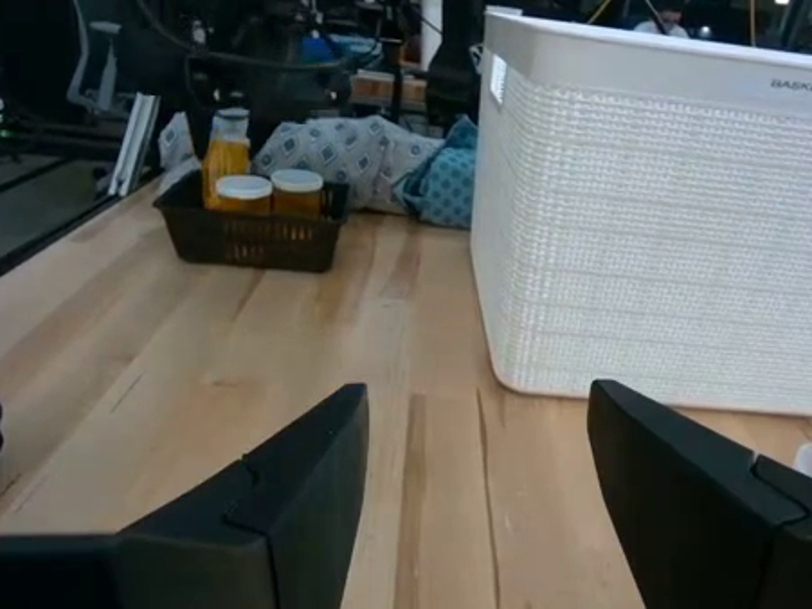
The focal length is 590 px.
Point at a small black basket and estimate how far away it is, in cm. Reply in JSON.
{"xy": [216, 238], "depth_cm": 48.5}
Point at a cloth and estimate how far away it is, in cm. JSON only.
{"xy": [360, 150], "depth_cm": 60.7}
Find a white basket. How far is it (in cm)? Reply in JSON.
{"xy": [746, 222], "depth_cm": 32.0}
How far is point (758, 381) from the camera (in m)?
0.385
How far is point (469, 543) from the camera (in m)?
0.284
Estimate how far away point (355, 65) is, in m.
1.677
